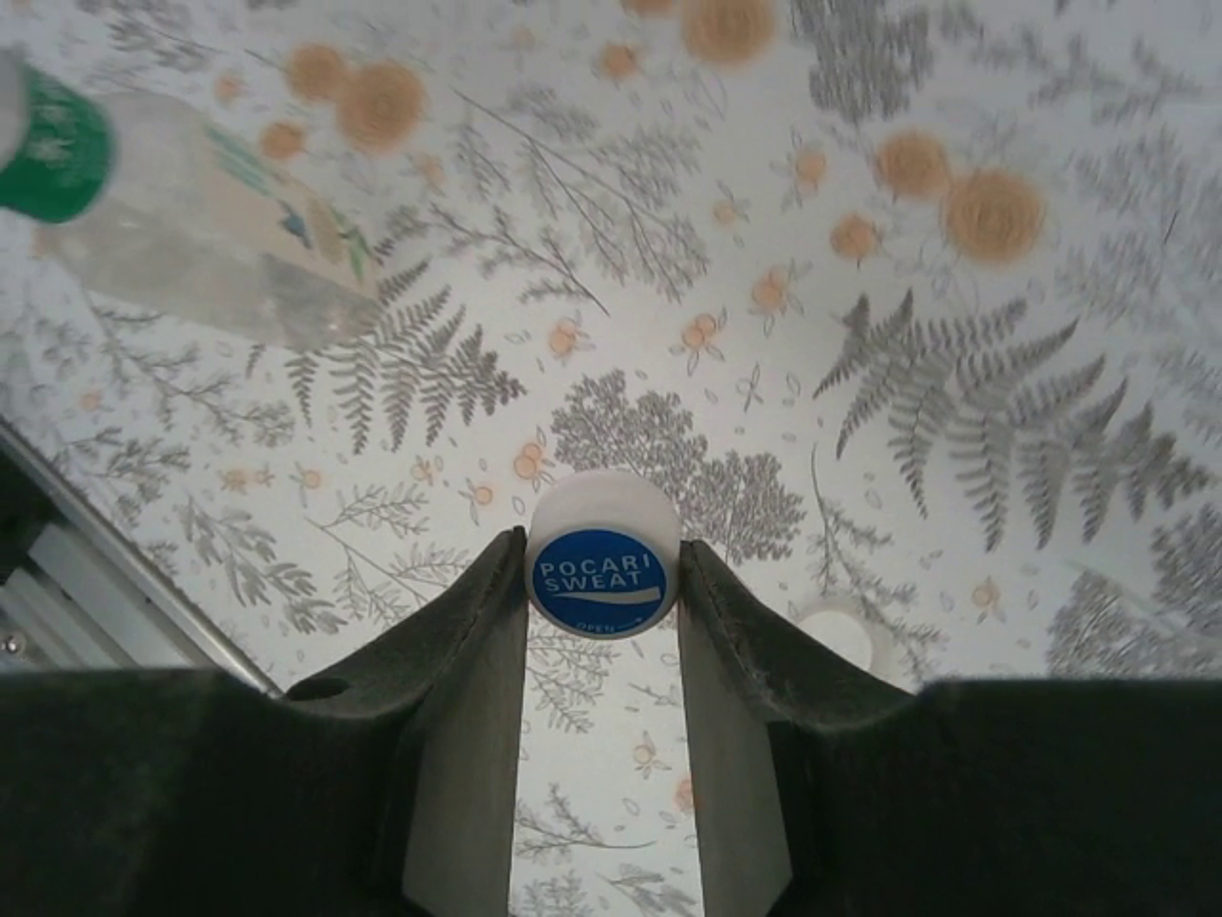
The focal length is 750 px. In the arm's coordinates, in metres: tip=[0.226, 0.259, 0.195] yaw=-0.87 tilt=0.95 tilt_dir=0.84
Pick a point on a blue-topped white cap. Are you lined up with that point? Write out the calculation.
Blue-topped white cap: pixel (602, 556)
Where the gripper would land, going straight down: (605, 552)
Error right in the image ≈ 0.001 m
Error up in the image ≈ 0.000 m
Image right, in the arm's axes = (cos(yaw), sin(yaw)) = (cos(-0.87), sin(-0.87)) = (0.645, -0.764)
Image up, in the arm's axes = (-sin(yaw), cos(yaw)) = (0.764, 0.645)
Move = error right * image right + error up * image up = 0.001 * (0.645, -0.764) + 0.000 * (0.764, 0.645) = (0.001, -0.001) m
New position = tip + move = (0.226, 0.259) + (0.001, -0.001) = (0.227, 0.258) m
Length of the move = sqrt(0.001^2 + (-0.001)^2) = 0.001 m
Lined up (within 0.02 m)? 0.001 < 0.02, so yes
